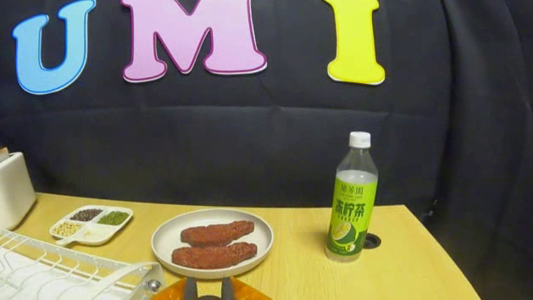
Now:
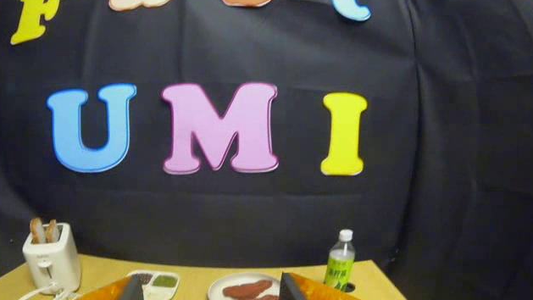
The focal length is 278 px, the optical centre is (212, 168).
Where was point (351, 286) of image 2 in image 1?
[373, 239]
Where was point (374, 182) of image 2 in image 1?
[403, 99]
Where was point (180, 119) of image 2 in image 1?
[141, 21]
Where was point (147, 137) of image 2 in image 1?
[106, 46]
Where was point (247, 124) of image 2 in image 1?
[221, 18]
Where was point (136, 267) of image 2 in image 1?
[92, 203]
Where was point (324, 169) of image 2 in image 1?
[332, 74]
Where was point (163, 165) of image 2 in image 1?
[123, 74]
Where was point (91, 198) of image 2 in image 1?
[53, 124]
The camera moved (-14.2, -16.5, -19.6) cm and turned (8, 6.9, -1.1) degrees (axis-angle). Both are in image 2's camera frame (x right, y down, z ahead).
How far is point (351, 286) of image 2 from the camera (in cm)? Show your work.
Same point in image 1: (373, 239)
Lens distortion: too large to triangulate
Depth ~ 61.5 cm
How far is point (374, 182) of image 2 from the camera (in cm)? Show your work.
Same point in image 1: (403, 99)
Lens distortion: too large to triangulate
Depth ~ 83.7 cm
